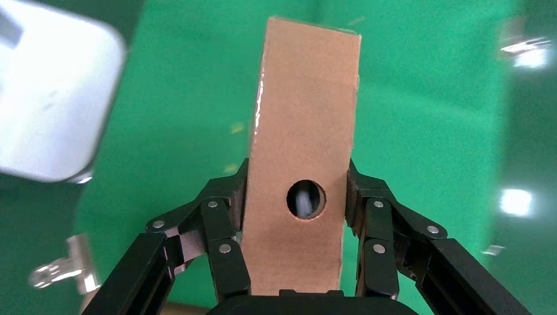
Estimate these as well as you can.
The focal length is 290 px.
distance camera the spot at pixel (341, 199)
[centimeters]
around 14.3cm

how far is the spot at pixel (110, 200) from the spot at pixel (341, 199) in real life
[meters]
around 0.343m

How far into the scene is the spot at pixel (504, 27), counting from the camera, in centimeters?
around 44.2cm

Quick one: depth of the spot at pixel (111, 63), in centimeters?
around 38.8cm

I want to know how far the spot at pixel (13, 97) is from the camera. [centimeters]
around 37.8cm

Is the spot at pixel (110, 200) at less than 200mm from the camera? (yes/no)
no

